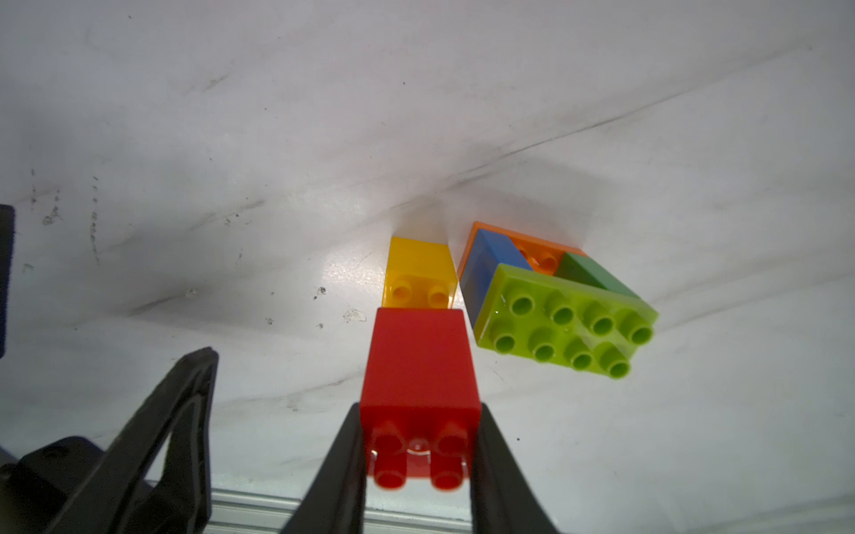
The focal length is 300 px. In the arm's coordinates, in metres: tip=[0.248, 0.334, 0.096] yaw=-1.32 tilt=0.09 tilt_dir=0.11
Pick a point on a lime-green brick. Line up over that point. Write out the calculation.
Lime-green brick: at (568, 319)
Going straight down, the gripper lands at: (419, 426)
Offset right in the image ≈ 0.055 m
Offset up in the image ≈ 0.022 m
Image right, in the arm's axes = (cos(yaw), sin(yaw)) = (cos(-1.32), sin(-1.32)) = (0.248, -0.969)
Image up, in the arm's axes = (-sin(yaw), cos(yaw)) = (0.969, 0.248)
Move = offset right · image right + offset up · image up = 0.055 · (0.248, -0.969) + 0.022 · (0.969, 0.248) = (0.035, -0.048) m
Target = tip + move = (0.248, 0.334) + (0.035, -0.048) = (0.283, 0.286) m
Length of the move = √(0.035² + (-0.048)²) = 0.059 m
Already lined up (within 0.02 m)? 0.059 ≥ 0.02, so no
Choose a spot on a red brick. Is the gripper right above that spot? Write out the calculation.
Red brick: at (419, 361)
Going straight down, the gripper lands at: (419, 426)
Offset right in the image ≈ 0.000 m
Offset up in the image ≈ 0.026 m
Image right, in the arm's axes = (cos(yaw), sin(yaw)) = (cos(-1.32), sin(-1.32)) = (0.248, -0.969)
Image up, in the arm's axes = (-sin(yaw), cos(yaw)) = (0.969, 0.248)
Move = offset right · image right + offset up · image up = 0.000 · (0.248, -0.969) + 0.026 · (0.969, 0.248) = (0.025, 0.006) m
Target = tip + move = (0.248, 0.334) + (0.025, 0.006) = (0.273, 0.340) m
Length of the move = √(0.025² + 0.006²) = 0.026 m
Lined up (within 0.02 m)? 0.026 ≥ 0.02, so no
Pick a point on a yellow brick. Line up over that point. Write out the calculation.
Yellow brick: at (419, 272)
Going straight down, the gripper lands at: (419, 426)
Offset right in the image ≈ 0.000 m
Offset up in the image ≈ 0.030 m
Image right, in the arm's axes = (cos(yaw), sin(yaw)) = (cos(-1.32), sin(-1.32)) = (0.248, -0.969)
Image up, in the arm's axes = (-sin(yaw), cos(yaw)) = (0.969, 0.248)
Move = offset right · image right + offset up · image up = 0.000 · (0.248, -0.969) + 0.030 · (0.969, 0.248) = (0.029, 0.007) m
Target = tip + move = (0.248, 0.334) + (0.029, 0.007) = (0.277, 0.341) m
Length of the move = √(0.029² + 0.007²) = 0.030 m
Already lined up (within 0.02 m)? 0.030 ≥ 0.02, so no
